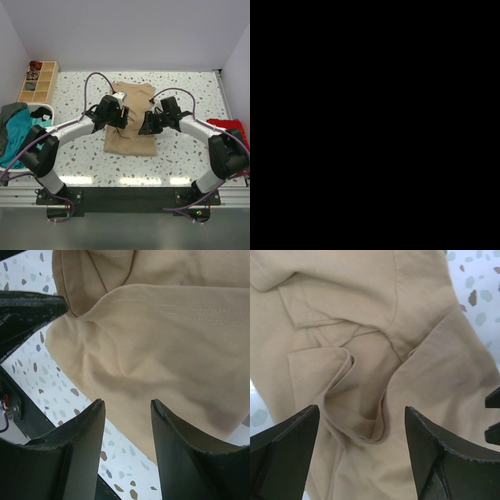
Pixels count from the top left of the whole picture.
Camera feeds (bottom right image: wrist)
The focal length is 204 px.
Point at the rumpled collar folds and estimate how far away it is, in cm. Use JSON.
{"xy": [359, 401], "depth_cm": 22.5}
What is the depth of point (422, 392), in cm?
23.1
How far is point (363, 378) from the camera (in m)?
0.227
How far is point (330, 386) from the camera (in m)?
0.204
